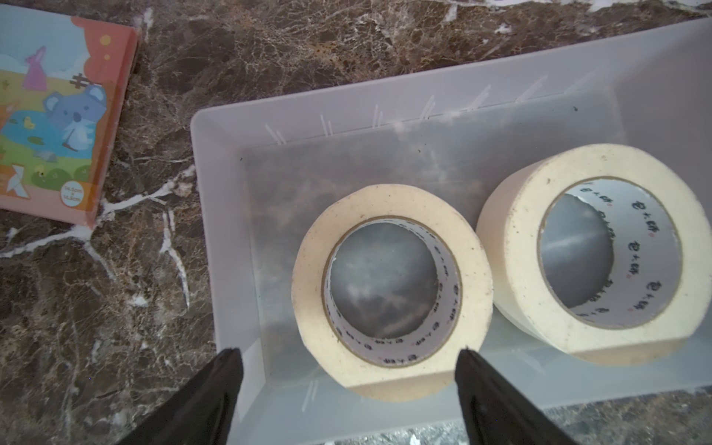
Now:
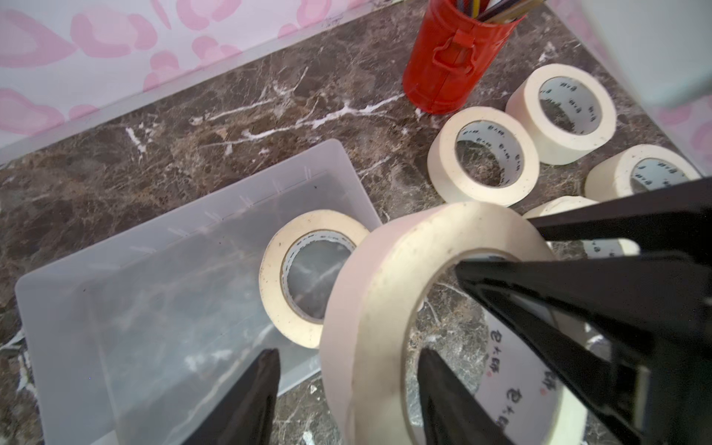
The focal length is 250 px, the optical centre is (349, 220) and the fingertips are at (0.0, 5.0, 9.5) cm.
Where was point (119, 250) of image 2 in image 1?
[298, 116]
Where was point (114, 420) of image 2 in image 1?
[260, 327]
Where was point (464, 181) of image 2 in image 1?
out of view
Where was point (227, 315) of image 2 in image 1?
[408, 252]
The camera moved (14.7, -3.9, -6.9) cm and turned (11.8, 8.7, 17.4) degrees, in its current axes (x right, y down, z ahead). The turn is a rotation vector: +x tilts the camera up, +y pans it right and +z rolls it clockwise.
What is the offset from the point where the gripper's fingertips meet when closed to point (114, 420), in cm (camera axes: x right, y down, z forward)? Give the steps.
In image 1: (260, 327)
Lens distortion: small
With the camera's turn undone = (260, 327) rotated by (-11.8, -8.7, -17.4) degrees = (253, 438)
Shift in x = 253 - 114 = 139 px
Pixels from centre = 253 - 349 = -96 px
Depth = (focal length * move right - pixels from centre * move ahead) / shift = (250 * 14.7 - (-96) * (-6.9)) / 139 = (3675 - 662.4) / 139 = 3012.6 / 139 = 21.7 cm
Right of the camera ≈ -20.5 cm
Down from the camera ≈ 16.4 cm
From the fingertips = (right, down, depth) - fingertips = (-20.5, 16.4, 21.7) - (0.0, 5.0, 9.5) = (-20.5, 11.4, 12.2) cm
Is that point where the fingertips would close? no
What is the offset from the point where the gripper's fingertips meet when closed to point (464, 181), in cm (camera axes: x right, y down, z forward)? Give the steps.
In image 1: out of view, so can't triangulate
Estimated depth ≈ 26.4 cm
Right of the camera ≈ 12.1 cm
Down from the camera ≈ -3.9 cm
From the fingertips = (right, down, depth) - fingertips = (12.1, -3.9, 26.4) - (0.0, 5.0, 9.5) = (12.1, -8.9, 16.9) cm
Is that point where the fingertips would close? no
